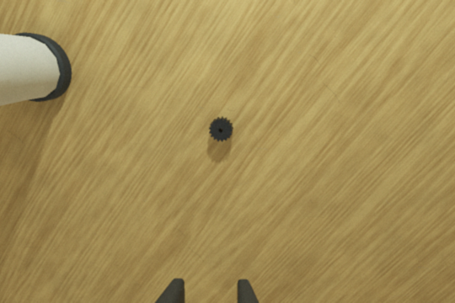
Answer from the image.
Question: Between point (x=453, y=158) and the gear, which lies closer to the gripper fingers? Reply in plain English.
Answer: The gear is closer.

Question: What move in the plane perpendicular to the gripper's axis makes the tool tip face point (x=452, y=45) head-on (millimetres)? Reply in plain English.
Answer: Needs 290 millimetres right and 129 millimetres up to point at point (x=452, y=45).

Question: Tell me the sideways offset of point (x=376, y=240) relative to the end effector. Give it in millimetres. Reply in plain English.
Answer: 232 millimetres right, approximately.

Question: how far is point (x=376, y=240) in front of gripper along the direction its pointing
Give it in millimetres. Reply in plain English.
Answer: Estimated 304 millimetres.

